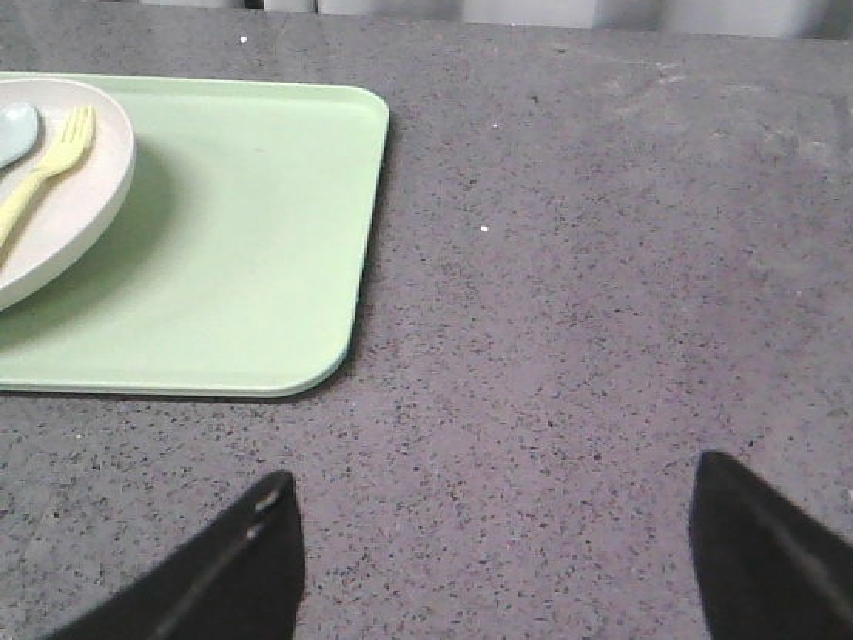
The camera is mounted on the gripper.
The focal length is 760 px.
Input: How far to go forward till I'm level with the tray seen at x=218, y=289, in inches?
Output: 11.4 in
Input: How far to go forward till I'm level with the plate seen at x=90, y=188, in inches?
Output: 14.0 in
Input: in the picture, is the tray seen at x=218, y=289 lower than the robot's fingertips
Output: no
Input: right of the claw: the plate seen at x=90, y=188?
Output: no
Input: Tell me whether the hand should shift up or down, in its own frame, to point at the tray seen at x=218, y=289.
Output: down
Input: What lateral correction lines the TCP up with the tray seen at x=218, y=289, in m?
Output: left by 0.151 m
